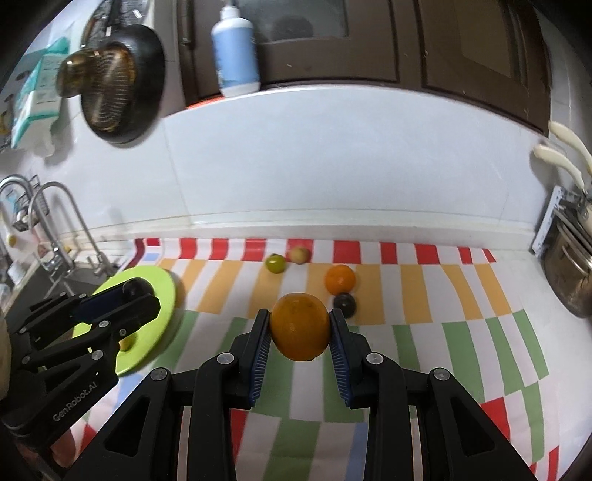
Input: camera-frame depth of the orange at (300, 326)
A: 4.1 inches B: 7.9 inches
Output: A
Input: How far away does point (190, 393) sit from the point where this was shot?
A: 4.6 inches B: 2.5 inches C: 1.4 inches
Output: B
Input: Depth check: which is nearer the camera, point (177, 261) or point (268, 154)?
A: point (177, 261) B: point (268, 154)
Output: B
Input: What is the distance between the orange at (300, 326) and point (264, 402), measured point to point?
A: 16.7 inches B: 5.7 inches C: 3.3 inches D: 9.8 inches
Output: B
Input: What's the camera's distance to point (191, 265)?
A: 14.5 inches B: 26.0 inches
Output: A
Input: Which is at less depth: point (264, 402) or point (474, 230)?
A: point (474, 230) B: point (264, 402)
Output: B
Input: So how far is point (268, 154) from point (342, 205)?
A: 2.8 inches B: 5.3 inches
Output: B
